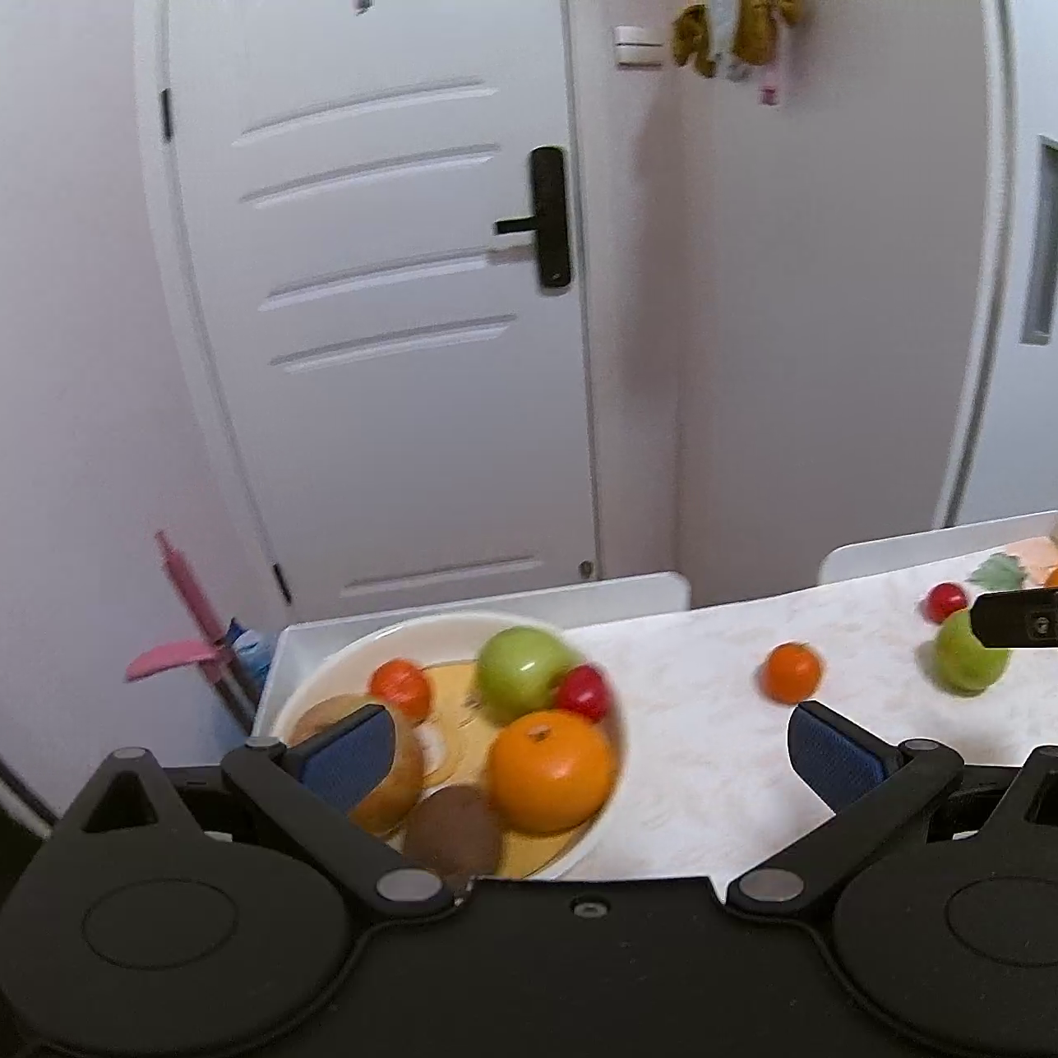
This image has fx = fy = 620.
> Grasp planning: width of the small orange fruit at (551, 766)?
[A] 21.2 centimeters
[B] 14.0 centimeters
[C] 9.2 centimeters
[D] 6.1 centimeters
D
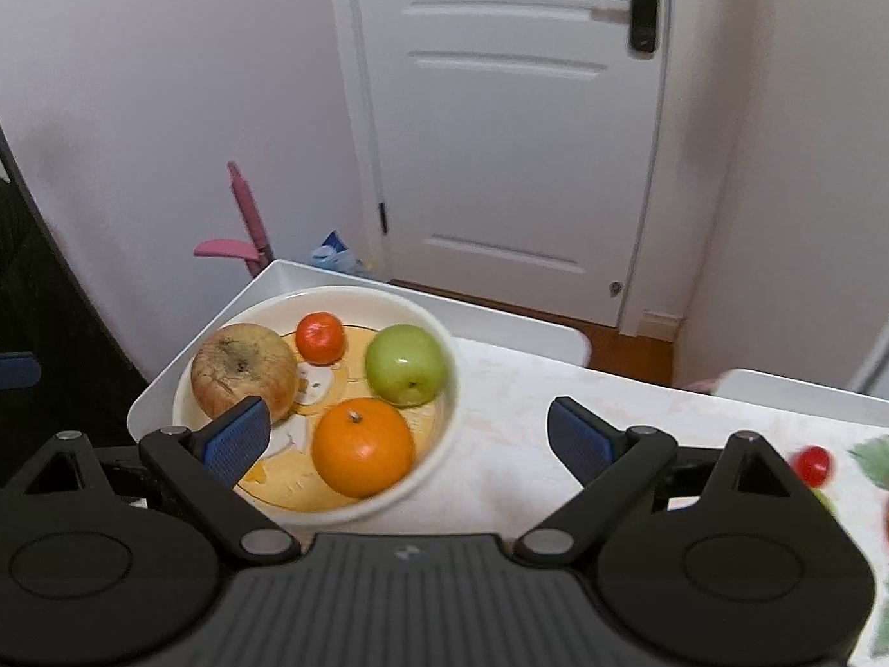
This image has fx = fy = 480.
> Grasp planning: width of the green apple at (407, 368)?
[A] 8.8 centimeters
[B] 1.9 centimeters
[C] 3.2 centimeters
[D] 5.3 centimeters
D
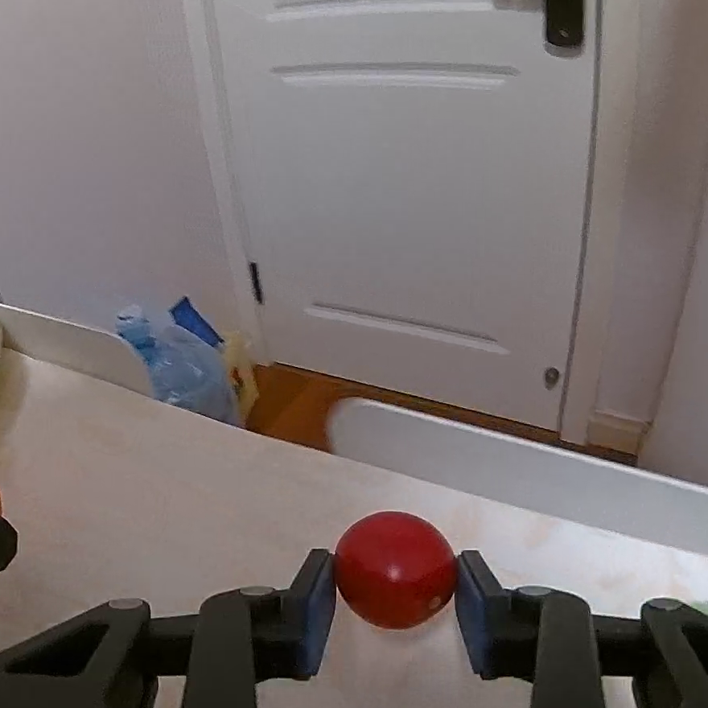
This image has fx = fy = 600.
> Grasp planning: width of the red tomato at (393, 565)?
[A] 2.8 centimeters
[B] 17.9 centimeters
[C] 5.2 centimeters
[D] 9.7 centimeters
A
